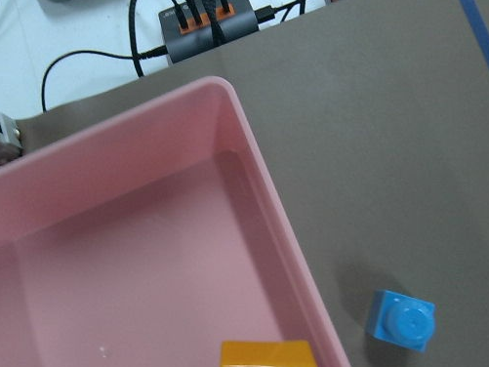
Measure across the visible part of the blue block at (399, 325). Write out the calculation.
Actual size ≈ 3.0 cm
Edge pixels: (395, 343), (408, 296)
Size in pixels = sqrt((408 - 395)^2 + (343 - 296)^2) = 49 px
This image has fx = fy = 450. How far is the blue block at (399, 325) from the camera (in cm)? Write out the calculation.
Distance = focal length * actual size / size in pixels = 450 * 3.0 / 49 = 27.6 cm
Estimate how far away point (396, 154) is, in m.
0.337
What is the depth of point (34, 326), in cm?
35.5
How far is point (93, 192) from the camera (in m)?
0.338
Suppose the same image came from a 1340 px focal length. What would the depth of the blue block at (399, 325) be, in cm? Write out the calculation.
Distance = focal length * actual size / size in pixels = 1340 * 3.0 / 49 = 82.0 cm
